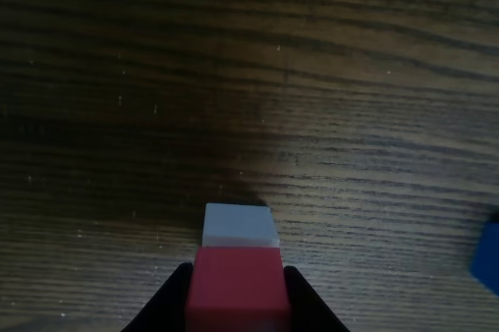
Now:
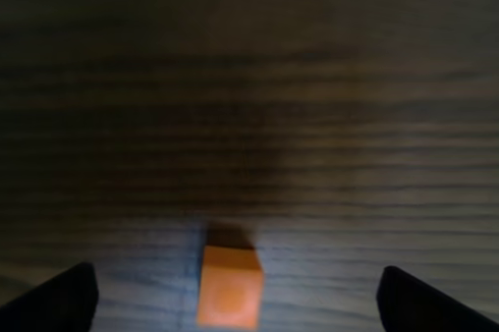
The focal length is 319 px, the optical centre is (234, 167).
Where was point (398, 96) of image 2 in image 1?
out of view
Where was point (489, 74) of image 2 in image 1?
out of view
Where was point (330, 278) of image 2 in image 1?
out of view
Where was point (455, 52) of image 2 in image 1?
out of view
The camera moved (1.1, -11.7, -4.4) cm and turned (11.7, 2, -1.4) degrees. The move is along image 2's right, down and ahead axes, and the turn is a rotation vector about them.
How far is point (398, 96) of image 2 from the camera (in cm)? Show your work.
Match in image 1: out of view, so can't triangulate
Estimated depth ~ 15.8 cm
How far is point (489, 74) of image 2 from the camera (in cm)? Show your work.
Match in image 1: out of view, so can't triangulate
Estimated depth ~ 16.1 cm
